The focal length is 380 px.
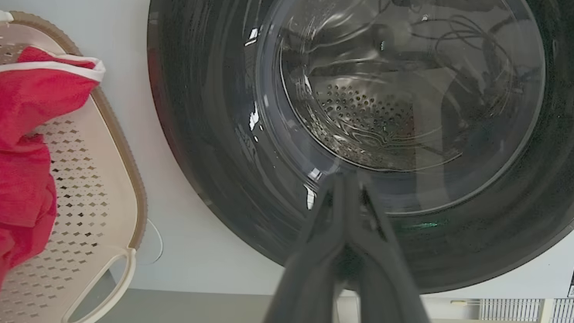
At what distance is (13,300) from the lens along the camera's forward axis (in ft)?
1.39

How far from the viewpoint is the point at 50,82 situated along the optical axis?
359 millimetres

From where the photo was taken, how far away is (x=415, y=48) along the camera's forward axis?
34.1 centimetres

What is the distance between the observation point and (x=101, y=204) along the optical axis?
49.6 centimetres

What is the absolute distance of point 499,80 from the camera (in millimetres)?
323

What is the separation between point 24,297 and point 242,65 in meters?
0.31

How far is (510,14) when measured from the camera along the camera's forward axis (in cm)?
28.7

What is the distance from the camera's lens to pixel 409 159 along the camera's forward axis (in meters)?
0.40

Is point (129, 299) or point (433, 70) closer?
point (433, 70)

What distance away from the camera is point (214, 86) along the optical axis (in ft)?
1.20

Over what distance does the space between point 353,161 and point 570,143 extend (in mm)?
217

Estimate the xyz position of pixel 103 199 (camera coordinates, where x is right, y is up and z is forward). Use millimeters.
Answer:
(-212, -42, 494)

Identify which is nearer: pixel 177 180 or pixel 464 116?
pixel 464 116

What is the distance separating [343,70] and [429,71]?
0.09 meters

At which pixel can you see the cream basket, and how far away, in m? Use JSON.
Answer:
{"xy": [93, 186], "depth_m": 0.489}

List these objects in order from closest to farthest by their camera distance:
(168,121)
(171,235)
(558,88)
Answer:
1. (558,88)
2. (168,121)
3. (171,235)

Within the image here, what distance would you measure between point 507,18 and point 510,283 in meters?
0.31

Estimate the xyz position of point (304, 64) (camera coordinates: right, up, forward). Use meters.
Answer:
(0.017, 0.098, 0.380)
